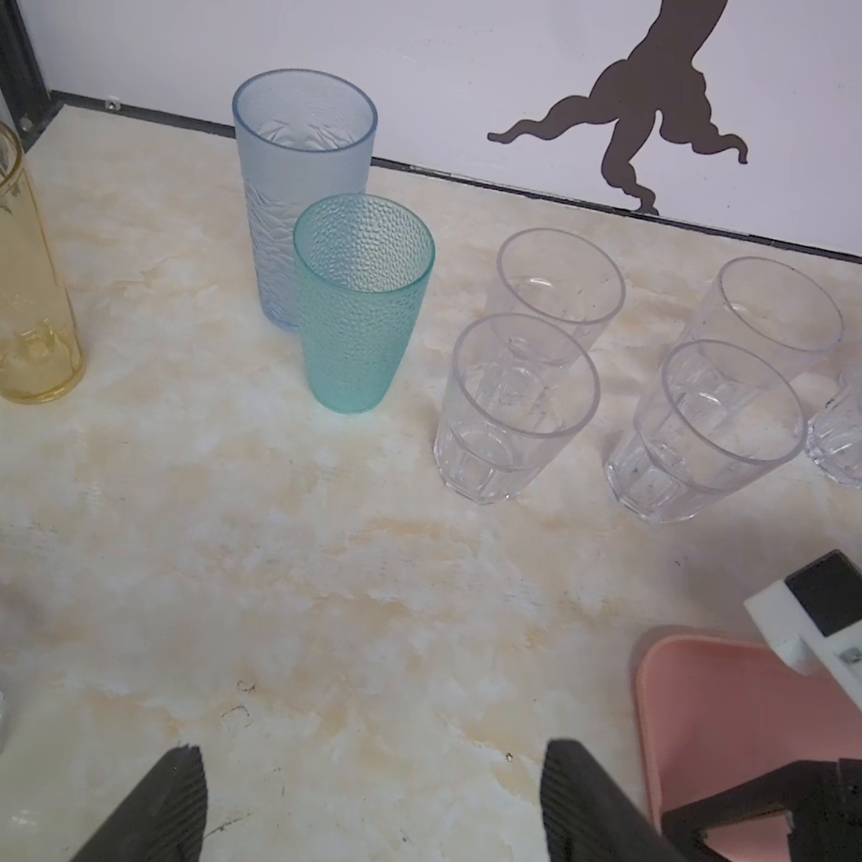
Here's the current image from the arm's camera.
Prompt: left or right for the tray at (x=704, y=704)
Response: Right.

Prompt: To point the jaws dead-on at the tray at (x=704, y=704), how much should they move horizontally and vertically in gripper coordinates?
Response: Right: 19.3cm; down: 16.5cm.

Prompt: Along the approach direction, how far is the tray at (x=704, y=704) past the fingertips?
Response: 15.8cm.

